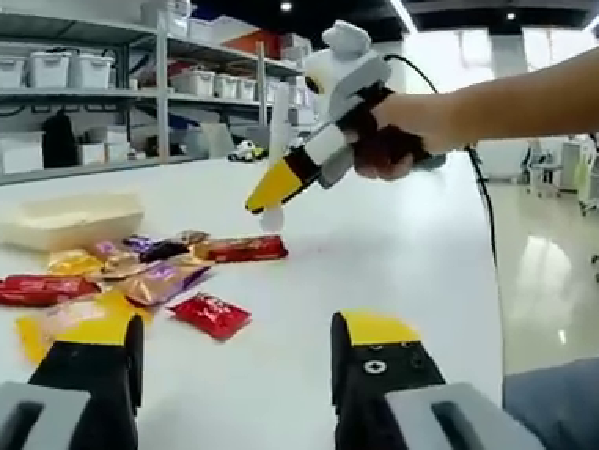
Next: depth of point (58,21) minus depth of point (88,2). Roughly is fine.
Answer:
-0.53 m.
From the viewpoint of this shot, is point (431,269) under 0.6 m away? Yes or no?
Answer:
Yes.
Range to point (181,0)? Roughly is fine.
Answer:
2.34 m.
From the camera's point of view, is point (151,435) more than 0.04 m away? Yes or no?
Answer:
Yes.
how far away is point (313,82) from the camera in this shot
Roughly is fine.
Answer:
0.30 m.
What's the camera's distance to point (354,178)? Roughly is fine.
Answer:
0.81 m.
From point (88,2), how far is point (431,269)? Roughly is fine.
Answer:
3.37 m.
